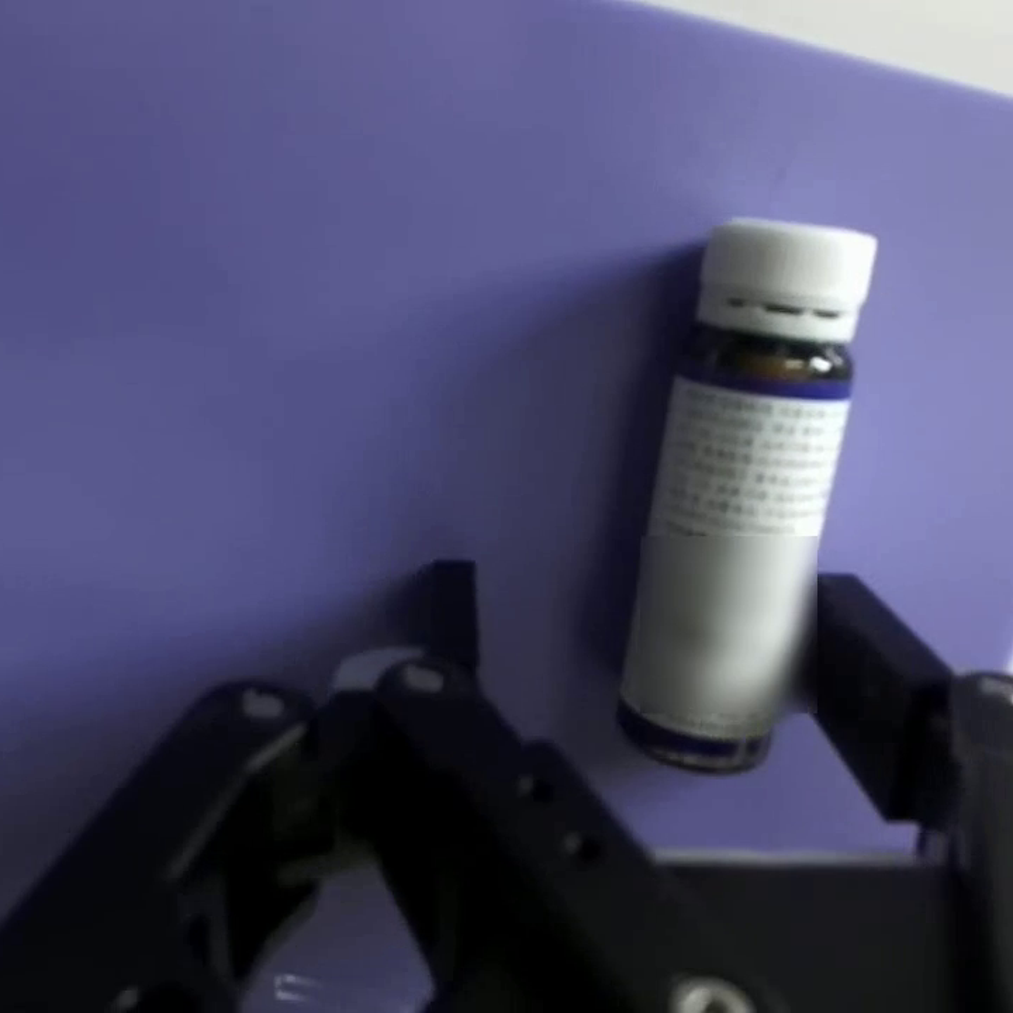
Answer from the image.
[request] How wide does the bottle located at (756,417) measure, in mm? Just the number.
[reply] 23
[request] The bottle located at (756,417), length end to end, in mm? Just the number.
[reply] 74
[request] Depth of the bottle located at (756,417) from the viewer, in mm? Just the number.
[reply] 132
